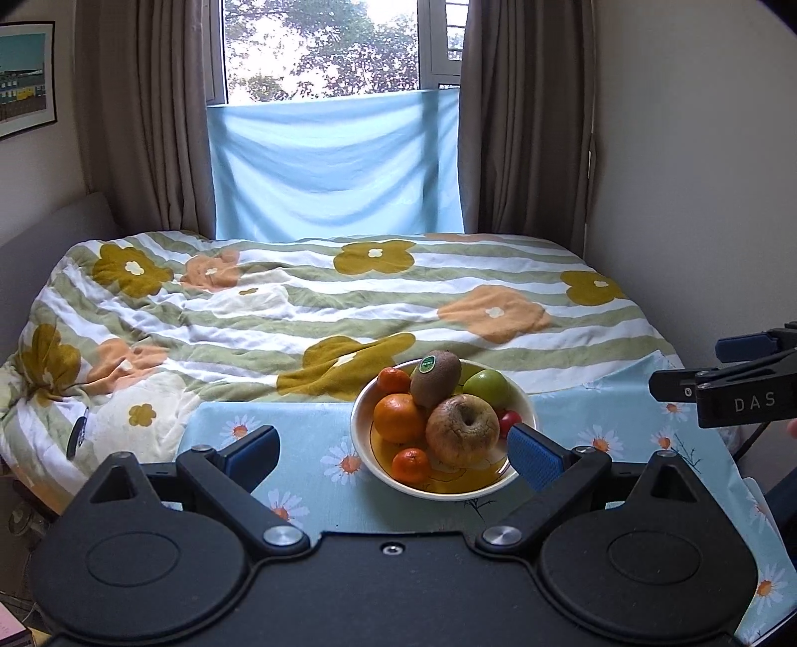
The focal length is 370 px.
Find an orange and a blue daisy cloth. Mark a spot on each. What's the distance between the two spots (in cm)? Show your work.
Orange: at (399, 421), depth ≈ 36.3 cm
Blue daisy cloth: at (319, 488), depth ≈ 35.1 cm
Difference in the image plane ≈ 10.6 cm
Depth difference = 36.3 − 35.1 = 1.2 cm
Distance = √(difference in the image plane² + depth difference²) = √(10.6² + 1.2²) = 10.7 cm
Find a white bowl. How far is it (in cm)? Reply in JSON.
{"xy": [369, 396], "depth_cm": 41.7}
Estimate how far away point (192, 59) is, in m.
0.970
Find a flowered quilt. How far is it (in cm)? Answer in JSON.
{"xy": [142, 329], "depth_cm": 90.6}
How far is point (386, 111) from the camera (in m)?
1.321
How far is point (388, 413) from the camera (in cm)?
36.8
